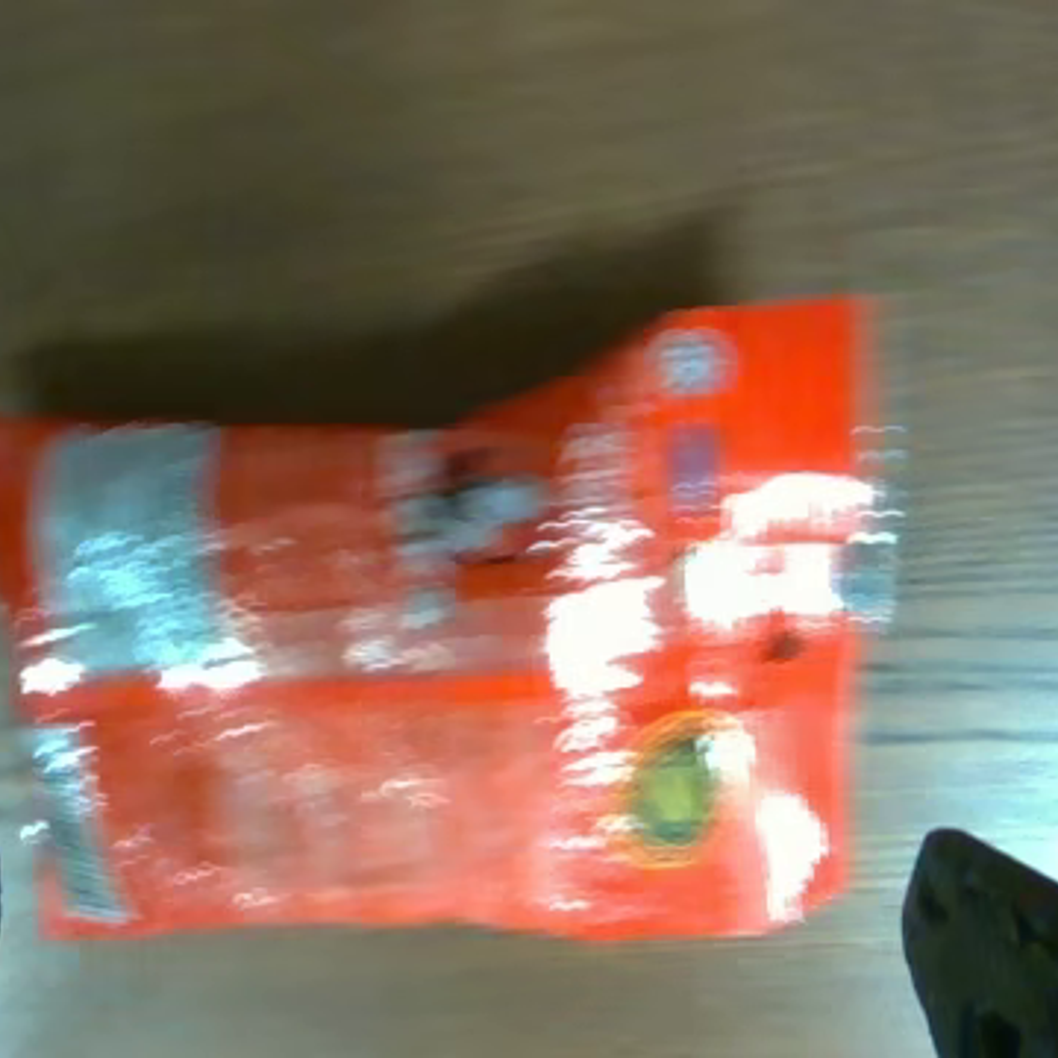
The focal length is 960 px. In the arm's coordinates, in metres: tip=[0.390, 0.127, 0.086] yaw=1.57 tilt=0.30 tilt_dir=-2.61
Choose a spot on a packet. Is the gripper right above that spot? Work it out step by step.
Packet: at (439, 662)
Going straight down, the gripper lands at: (509, 671)
Gap right in the image ≈ -0.012 m
Gap up in the image ≈ 0.001 m
Image right, in the arm's axes = (cos(yaw), sin(yaw)) = (cos(1.57), sin(1.57)) = (0.001, 1.000)
Image up, in the arm's axes = (-sin(yaw), cos(yaw)) = (-1.000, 0.001)
Move = gap right · image right + gap up · image up = -0.012 · (0.001, 1.000) + 0.001 · (-1.000, 0.001) = (-0.001, -0.012) m
New position = tip + move = (0.390, 0.127) + (-0.001, -0.012) = (0.389, 0.115) m
Length of the move = √((-0.001)² + (-0.012)²) = 0.012 m
Lined up (within 0.02 m)? 0.012 < 0.02, so yes
